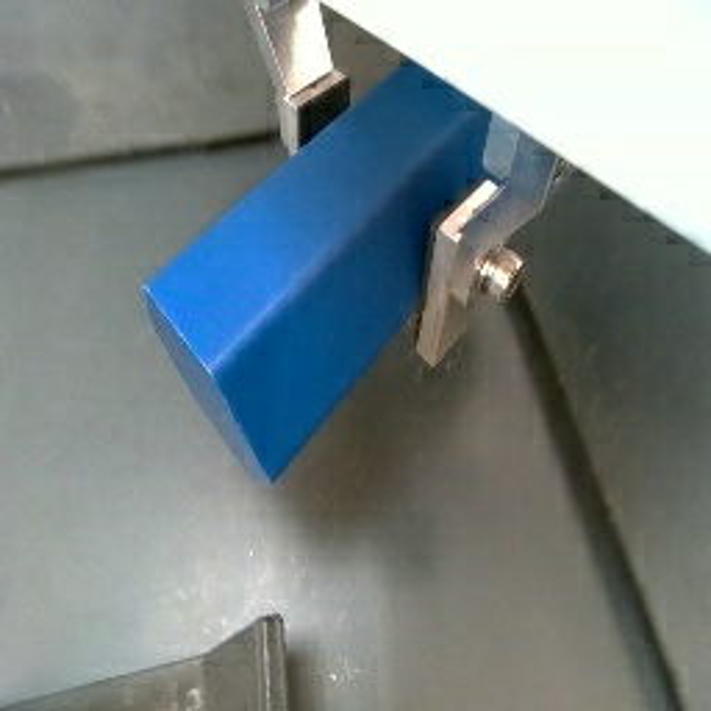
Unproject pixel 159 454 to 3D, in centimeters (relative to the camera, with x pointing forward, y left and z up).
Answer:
(18.2, 7.9, -3.0)

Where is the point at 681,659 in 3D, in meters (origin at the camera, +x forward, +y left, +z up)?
(0.136, -0.106, -0.071)

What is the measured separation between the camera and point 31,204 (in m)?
0.245

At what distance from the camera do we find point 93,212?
24.1cm

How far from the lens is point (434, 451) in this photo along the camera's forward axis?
0.594ft

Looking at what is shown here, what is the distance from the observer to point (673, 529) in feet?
0.473

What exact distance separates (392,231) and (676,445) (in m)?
0.114

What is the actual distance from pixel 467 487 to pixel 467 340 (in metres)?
0.054

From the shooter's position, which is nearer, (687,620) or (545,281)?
(687,620)

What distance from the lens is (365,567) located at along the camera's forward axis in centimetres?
16.3

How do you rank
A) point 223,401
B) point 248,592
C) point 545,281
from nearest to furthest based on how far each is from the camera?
point 223,401, point 248,592, point 545,281

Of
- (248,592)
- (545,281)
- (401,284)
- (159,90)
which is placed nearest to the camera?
(401,284)

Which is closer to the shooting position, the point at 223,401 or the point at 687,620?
the point at 223,401

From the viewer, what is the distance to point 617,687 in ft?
0.477

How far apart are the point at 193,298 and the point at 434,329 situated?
7.2 centimetres

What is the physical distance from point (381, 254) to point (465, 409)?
8.6cm

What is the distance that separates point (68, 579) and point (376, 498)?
11.9cm

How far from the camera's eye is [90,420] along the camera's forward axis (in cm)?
18.9

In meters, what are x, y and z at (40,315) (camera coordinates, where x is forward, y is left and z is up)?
(0.213, 0.152, 0.016)

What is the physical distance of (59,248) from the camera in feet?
0.756

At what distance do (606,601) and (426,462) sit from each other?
0.074 metres

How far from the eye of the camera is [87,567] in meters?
0.164

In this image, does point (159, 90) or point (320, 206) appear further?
point (159, 90)
